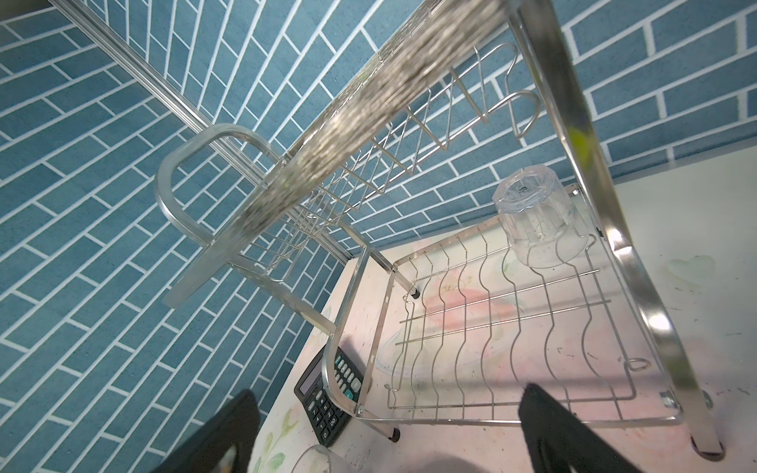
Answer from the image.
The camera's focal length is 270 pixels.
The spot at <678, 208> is 0.0 cm above the tabletop.
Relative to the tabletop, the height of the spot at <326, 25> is 41.3 cm.
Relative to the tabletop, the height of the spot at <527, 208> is 13.4 cm.
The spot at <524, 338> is 0.0 cm above the tabletop.
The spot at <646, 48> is 14.5 cm above the tabletop.
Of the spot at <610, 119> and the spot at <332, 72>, the spot at <332, 72> is higher.
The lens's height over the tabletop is 33.4 cm.
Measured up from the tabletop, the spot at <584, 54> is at 17.4 cm.
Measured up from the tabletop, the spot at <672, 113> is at 5.4 cm.
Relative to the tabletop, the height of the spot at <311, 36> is 42.1 cm.
